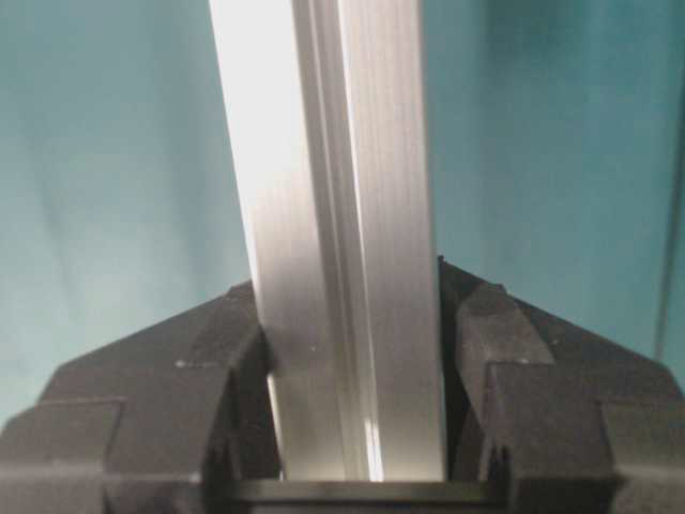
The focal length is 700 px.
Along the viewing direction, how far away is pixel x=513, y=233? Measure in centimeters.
Roughly 38.3 centimeters.
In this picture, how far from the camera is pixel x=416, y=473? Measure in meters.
The depth is 0.125 meters.
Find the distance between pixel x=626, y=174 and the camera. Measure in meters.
Close to 0.364 meters.
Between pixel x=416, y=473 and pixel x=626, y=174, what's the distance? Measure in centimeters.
Straight line: 28.9 centimeters.
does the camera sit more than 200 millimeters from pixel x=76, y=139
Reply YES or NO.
YES
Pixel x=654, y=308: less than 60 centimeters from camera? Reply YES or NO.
YES
